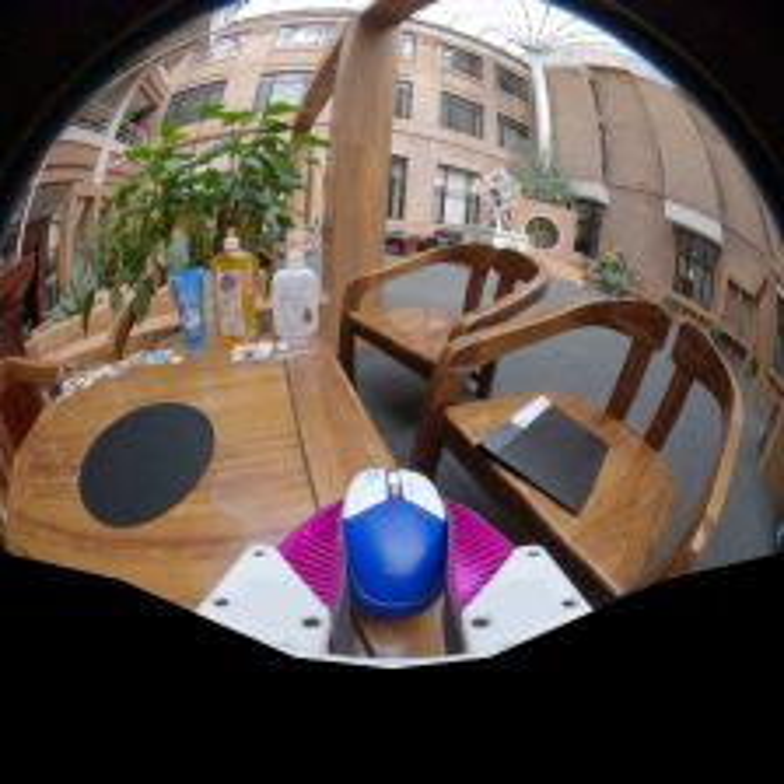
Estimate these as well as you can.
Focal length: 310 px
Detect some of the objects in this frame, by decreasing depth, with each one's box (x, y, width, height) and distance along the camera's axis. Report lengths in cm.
- white sculpture: [476, 168, 46, 63], 487.3 cm
- wooden chair: [340, 245, 210, 151], 101.9 cm
- black folder: [480, 402, 129, 112], 55.0 cm
- white pump bottle: [273, 231, 45, 112], 50.6 cm
- yellow dish soap bottle: [210, 228, 49, 122], 44.5 cm
- blue tube: [172, 266, 34, 88], 43.3 cm
- wooden chair: [413, 301, 329, 305], 34.8 cm

